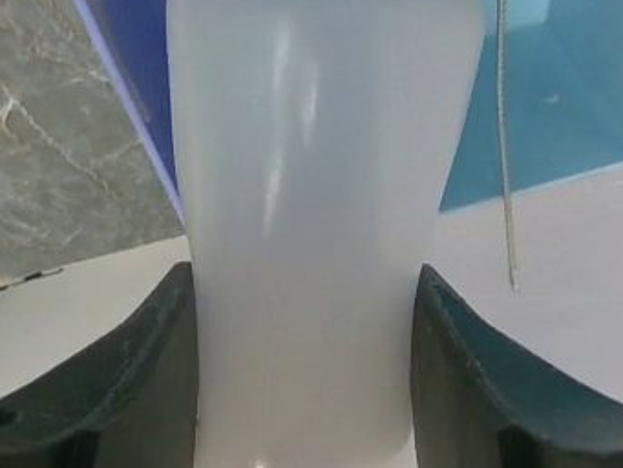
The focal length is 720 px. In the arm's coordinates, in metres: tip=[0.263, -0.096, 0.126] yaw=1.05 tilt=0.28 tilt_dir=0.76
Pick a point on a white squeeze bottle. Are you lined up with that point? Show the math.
White squeeze bottle: at (322, 85)
Where the gripper would land: (307, 282)
Offset right in the image ≈ 0.005 m
Offset up in the image ≈ 0.052 m
Image right, in the arm's axes = (cos(yaw), sin(yaw)) = (cos(1.05), sin(1.05)) = (0.498, 0.867)
Image up, in the arm's axes = (-sin(yaw), cos(yaw)) = (-0.867, 0.498)
Move = offset right × image right + offset up × image up = 0.005 × (0.498, 0.867) + 0.052 × (-0.867, 0.498) = (-0.043, 0.030) m
New position = tip + move = (0.263, -0.096) + (-0.043, 0.030) = (0.220, -0.066) m
Length of the move = √((-0.043)² + 0.030²) = 0.052 m
Lined up (within 0.02 m)? 0.052 ≥ 0.02, so no
